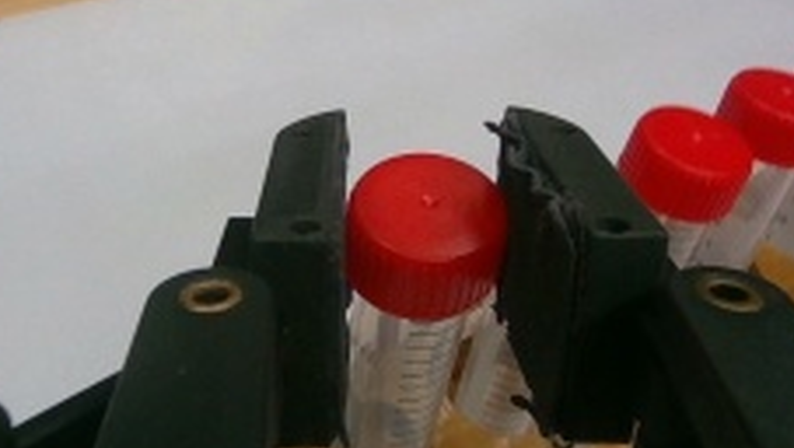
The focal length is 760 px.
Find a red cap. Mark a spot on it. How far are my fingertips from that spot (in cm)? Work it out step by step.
Where the fingertips would meet: at (418, 202), depth ≈ 11.4 cm
Red cap: at (683, 162), depth ≈ 12.8 cm
Ahead = object depth - fingertip depth = 12.8 - 11.4 = 1.4 cm
Right of the fingertips ≈ 4.6 cm
Down from the fingertips ≈ -0.6 cm
Distance = √(ahead² + right² + down²) = √(1.4² + 4.6² + (-0.6)²) = 4.8 cm
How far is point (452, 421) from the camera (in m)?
0.14
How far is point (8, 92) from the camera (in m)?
0.34
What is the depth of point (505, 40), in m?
0.38
